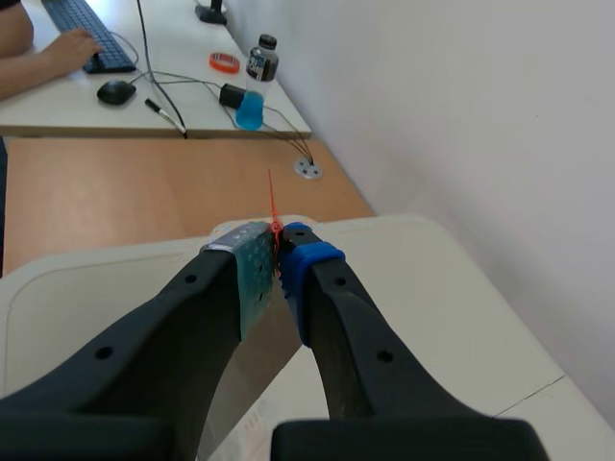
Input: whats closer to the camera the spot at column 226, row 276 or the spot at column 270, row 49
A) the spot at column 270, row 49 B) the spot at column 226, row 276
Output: B)
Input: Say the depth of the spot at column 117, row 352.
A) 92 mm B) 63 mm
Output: B)
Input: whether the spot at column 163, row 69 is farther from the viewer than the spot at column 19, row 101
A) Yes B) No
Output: A)
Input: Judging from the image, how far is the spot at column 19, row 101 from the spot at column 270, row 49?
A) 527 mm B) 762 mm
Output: A)
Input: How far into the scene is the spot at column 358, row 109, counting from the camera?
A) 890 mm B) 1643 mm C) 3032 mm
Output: A)
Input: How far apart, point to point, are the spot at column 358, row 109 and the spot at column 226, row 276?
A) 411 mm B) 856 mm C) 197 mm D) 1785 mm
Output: B)
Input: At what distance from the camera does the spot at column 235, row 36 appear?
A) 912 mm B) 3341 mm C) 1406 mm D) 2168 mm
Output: C)
